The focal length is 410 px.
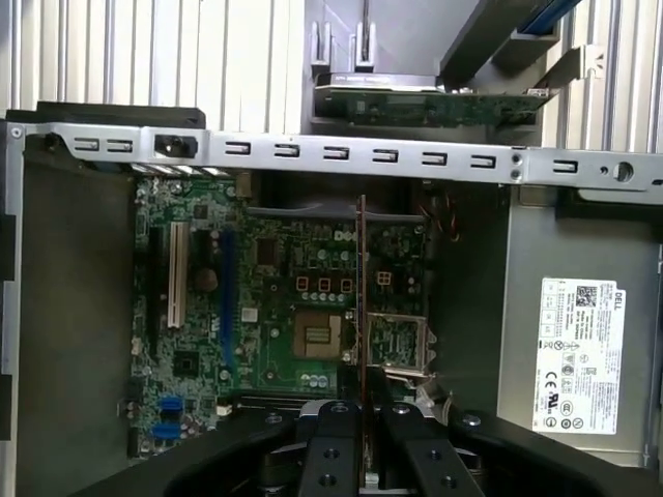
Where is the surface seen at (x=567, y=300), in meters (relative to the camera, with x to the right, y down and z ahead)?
(0.116, 0.024, 0.201)

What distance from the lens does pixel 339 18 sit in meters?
0.342

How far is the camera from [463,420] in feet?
0.354

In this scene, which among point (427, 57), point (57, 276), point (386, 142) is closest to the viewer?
point (386, 142)

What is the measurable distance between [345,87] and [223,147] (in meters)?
0.126

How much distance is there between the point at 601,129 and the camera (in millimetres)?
351

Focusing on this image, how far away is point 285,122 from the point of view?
35.0cm

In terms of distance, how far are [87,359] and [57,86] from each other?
0.235 meters

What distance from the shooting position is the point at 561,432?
0.670ft

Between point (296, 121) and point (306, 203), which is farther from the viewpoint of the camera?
point (296, 121)

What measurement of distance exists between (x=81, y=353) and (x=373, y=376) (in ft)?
0.761

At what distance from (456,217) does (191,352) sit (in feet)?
0.792

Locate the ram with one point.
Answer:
[362,281]

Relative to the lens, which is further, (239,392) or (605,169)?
(239,392)

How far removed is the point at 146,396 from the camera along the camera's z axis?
1.145 feet

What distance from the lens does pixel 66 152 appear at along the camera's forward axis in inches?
10.17

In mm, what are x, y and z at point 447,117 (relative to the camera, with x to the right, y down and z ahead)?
(87, -103, 310)

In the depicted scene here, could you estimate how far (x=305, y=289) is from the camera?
33.7cm
